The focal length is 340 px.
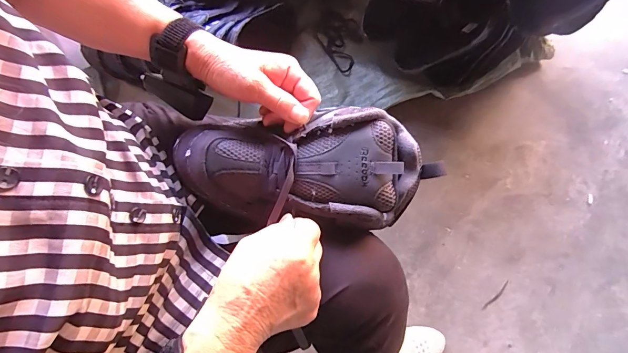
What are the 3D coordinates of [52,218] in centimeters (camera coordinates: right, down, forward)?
(-15.4, 2.5, 20.0)

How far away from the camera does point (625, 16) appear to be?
93.8 centimetres

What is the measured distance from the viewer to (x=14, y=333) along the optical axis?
0.190 m

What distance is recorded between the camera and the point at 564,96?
85.3 centimetres

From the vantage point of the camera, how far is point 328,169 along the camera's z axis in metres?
0.315

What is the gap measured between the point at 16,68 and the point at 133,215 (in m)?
0.126

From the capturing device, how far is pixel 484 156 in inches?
31.88

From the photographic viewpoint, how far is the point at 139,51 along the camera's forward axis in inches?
13.30

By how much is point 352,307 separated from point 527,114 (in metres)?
0.779

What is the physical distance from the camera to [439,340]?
0.673 metres

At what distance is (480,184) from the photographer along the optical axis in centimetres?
79.2

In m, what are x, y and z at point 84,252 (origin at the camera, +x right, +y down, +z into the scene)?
(-0.139, 0.046, 0.205)

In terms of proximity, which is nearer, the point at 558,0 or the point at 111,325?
the point at 111,325

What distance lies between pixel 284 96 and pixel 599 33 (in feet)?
3.471

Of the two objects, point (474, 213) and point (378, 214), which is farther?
point (474, 213)

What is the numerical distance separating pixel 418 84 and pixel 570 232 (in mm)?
478

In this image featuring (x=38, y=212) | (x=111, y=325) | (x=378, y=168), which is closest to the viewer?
(x=38, y=212)

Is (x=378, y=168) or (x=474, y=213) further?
(x=474, y=213)

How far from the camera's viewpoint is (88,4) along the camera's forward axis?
0.305m

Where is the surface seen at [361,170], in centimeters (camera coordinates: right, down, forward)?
(4.3, -0.5, 30.9)

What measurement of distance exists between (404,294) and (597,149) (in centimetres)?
77.3

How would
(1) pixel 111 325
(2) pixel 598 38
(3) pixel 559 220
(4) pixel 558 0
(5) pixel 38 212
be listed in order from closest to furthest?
(5) pixel 38 212, (1) pixel 111 325, (4) pixel 558 0, (3) pixel 559 220, (2) pixel 598 38

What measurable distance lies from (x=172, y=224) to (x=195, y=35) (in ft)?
0.583
